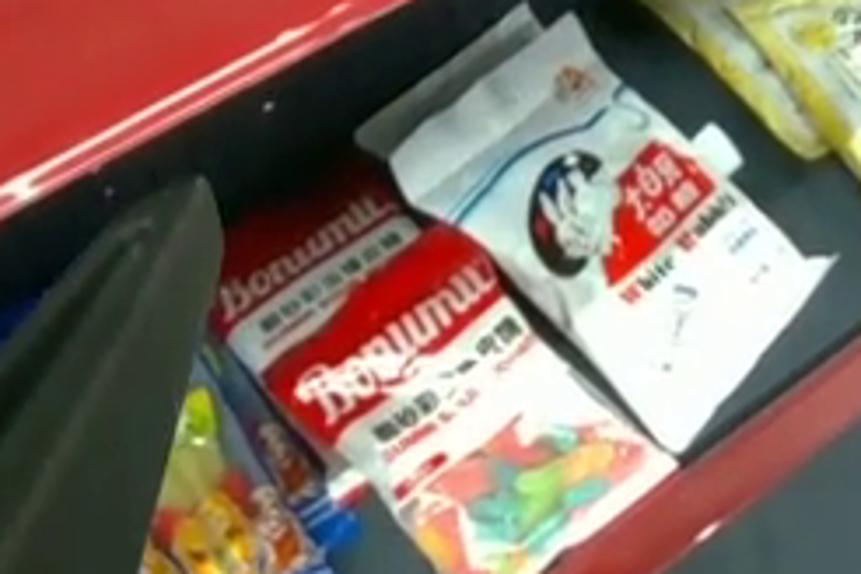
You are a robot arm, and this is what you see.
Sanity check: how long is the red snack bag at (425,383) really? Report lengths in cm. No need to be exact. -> about 17 cm
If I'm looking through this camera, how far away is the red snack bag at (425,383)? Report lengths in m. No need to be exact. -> about 0.56 m
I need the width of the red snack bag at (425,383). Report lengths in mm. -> about 104 mm
